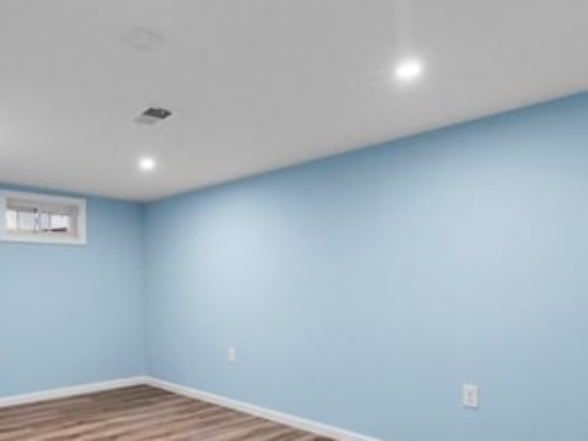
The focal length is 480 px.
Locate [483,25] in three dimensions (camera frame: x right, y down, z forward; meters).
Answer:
(0.76, -0.80, 2.25)

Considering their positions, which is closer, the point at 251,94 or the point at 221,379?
the point at 251,94

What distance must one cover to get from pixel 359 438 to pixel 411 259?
1436 mm

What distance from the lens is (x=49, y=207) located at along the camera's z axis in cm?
508

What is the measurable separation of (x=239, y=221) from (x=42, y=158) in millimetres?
1934

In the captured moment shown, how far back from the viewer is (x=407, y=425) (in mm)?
3490

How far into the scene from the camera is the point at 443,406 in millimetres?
3339

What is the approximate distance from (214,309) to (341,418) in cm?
178

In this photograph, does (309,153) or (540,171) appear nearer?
(540,171)

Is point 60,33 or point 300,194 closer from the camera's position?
point 60,33

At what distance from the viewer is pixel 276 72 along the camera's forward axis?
2541 mm

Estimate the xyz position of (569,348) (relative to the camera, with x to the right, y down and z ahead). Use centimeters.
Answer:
(150, 73, 293)

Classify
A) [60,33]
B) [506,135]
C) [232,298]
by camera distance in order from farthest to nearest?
[232,298] → [506,135] → [60,33]

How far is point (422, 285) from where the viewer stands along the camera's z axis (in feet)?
11.6

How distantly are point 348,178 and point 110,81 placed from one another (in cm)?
212

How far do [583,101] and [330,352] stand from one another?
2347 mm

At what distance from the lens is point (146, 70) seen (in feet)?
7.88

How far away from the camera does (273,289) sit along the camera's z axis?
14.7 ft

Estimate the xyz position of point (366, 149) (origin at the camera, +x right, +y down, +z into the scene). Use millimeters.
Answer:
(527, -537, 3967)

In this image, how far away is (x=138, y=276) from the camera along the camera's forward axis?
576 centimetres

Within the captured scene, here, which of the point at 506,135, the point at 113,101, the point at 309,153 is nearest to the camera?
the point at 113,101

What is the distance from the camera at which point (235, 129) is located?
11.2 ft

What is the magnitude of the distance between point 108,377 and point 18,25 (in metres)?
4.41
